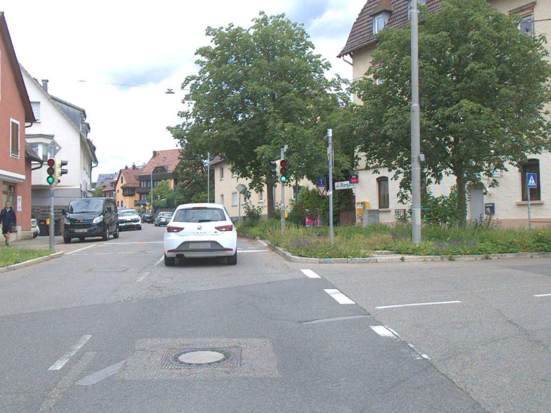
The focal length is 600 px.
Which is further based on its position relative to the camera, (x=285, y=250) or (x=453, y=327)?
(x=285, y=250)

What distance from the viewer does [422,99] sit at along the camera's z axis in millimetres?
19247

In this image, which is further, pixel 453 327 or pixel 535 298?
pixel 535 298

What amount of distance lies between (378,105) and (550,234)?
701cm

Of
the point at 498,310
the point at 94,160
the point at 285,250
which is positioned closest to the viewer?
the point at 498,310

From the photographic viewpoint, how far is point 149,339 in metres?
6.83

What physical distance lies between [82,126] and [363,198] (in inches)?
900

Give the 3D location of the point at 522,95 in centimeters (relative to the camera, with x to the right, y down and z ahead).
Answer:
(795, -342, 1965)

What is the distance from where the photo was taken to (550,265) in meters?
14.4

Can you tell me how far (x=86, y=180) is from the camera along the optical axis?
157 feet

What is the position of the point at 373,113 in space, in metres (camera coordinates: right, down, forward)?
(3.33, -3.01, 20.49)

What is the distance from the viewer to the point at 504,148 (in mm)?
19752

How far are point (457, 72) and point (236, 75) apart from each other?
11781 mm

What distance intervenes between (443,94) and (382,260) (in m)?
7.12

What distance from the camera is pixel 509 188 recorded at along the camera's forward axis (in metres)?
29.8

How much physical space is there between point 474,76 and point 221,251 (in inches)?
498

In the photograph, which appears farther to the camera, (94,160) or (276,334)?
(94,160)

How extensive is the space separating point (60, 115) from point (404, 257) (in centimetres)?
3195

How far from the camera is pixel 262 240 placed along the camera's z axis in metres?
23.2

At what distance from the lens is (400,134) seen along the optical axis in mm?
20065

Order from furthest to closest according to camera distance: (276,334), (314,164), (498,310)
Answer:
1. (314,164)
2. (498,310)
3. (276,334)

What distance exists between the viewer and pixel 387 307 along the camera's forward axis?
27.6ft

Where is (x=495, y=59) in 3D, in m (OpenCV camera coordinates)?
(7.08, -4.53, 19.60)
